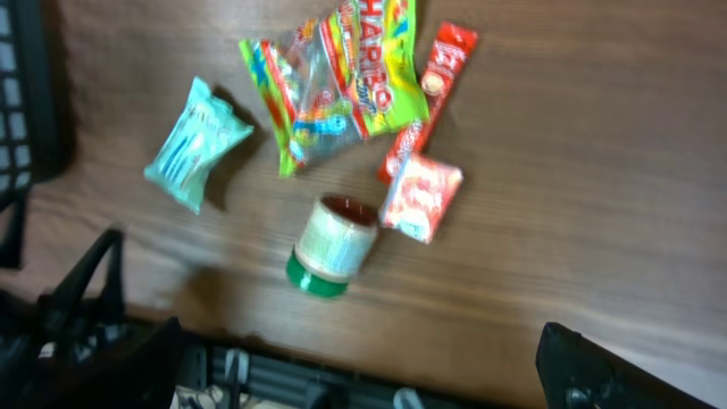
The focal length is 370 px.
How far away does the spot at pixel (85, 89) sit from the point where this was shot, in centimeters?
44
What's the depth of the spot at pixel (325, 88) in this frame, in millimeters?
339
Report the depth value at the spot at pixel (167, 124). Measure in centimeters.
42
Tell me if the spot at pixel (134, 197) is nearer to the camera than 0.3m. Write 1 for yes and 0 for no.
0
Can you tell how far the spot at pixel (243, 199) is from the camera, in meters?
0.42
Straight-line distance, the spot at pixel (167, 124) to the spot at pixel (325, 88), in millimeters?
210
